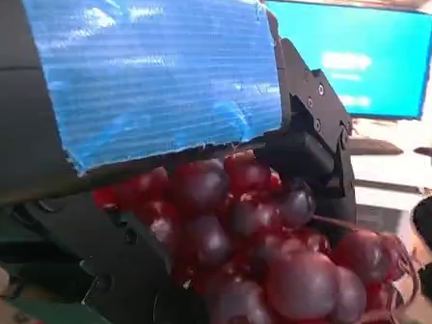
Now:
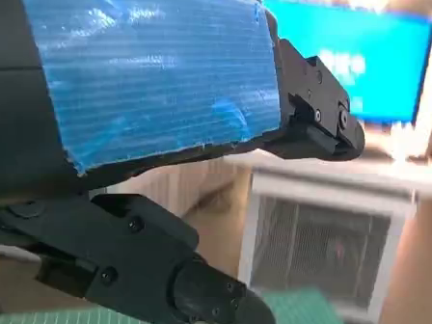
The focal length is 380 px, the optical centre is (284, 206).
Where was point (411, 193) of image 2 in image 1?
[418, 186]
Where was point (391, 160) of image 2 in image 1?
[398, 152]
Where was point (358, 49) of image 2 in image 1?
[361, 45]
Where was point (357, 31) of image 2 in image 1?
[360, 27]
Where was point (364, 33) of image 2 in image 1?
[368, 29]
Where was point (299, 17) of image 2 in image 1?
[303, 16]
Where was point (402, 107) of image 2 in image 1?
[407, 101]
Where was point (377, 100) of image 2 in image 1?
[382, 95]
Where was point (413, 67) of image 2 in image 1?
[417, 61]
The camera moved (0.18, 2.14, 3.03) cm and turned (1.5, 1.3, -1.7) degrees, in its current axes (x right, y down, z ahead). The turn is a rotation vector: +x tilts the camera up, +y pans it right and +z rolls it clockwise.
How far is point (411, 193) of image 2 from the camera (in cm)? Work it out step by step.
In image 1: (418, 186)
Lens distortion: small
Without the rotation = (418, 186) rotated by (-1.5, -1.3, 1.7) degrees = (409, 200)
Disparity in y = 200 - 193 = 7 px, too small to triangulate
Estimated depth ≈ 119.2 cm
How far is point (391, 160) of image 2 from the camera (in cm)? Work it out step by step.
In image 1: (398, 152)
Lens distortion: small
Without the rotation = (398, 152) rotated by (-1.5, -1.3, 1.7) degrees = (390, 166)
Disparity in y = 166 - 160 = 6 px, too small to triangulate
Estimated depth ≈ 133.6 cm
